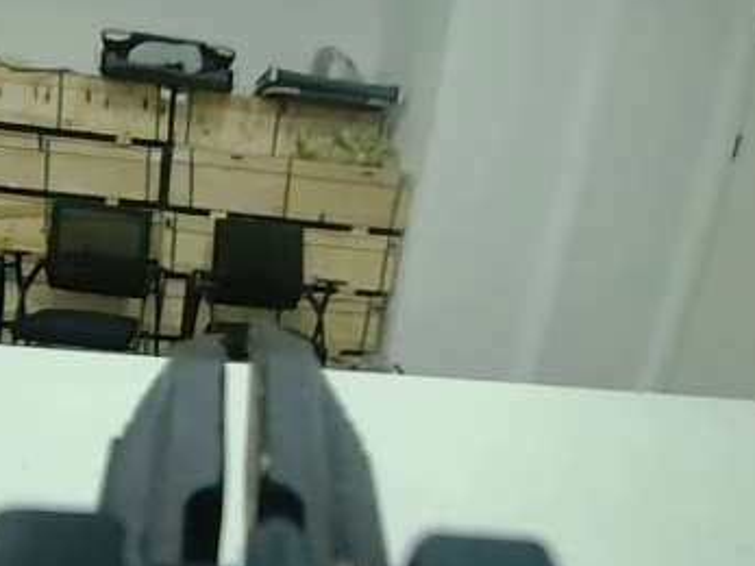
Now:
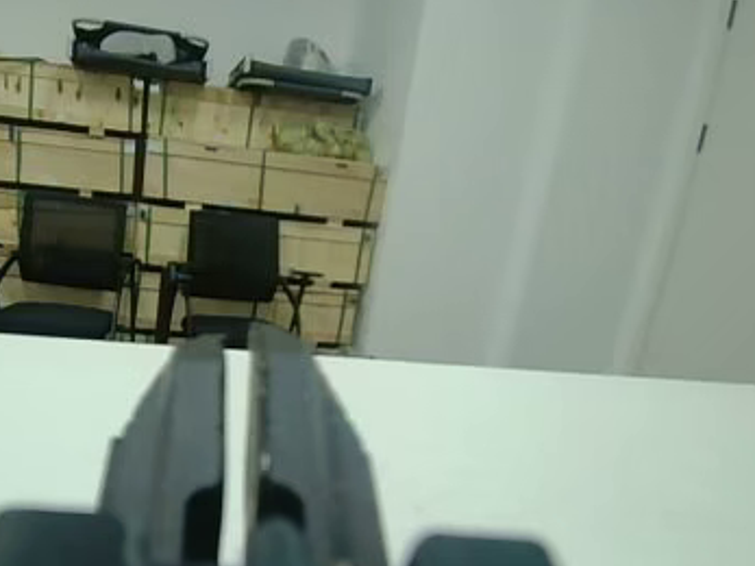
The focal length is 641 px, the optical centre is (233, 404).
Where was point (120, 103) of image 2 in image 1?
[147, 112]
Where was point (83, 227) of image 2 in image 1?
[110, 235]
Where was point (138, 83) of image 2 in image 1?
[164, 92]
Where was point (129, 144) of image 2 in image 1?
[155, 153]
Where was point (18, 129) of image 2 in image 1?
[47, 138]
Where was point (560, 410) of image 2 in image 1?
[593, 429]
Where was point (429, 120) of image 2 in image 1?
[456, 128]
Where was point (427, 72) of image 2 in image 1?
[455, 81]
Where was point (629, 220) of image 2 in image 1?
[661, 230]
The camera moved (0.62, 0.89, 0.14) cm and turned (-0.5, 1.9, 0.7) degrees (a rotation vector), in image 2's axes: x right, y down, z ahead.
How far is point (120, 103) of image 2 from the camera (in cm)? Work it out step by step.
Match in image 1: (147, 112)
Lens distortion: small
Corrected for the turn = (147, 112) rotated by (0.5, -1.9, -0.7) degrees = (121, 105)
Shift in y = 105 − 103 = 2 px, too small to triangulate
Estimated depth ≈ 302.1 cm
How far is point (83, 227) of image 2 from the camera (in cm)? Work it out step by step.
Match in image 1: (110, 235)
Lens distortion: small
Corrected for the turn = (110, 235) rotated by (0.5, -1.9, -0.7) degrees = (85, 229)
Shift in x = 85 − 83 = 2 px, too small to triangulate
Estimated depth ≈ 256.9 cm
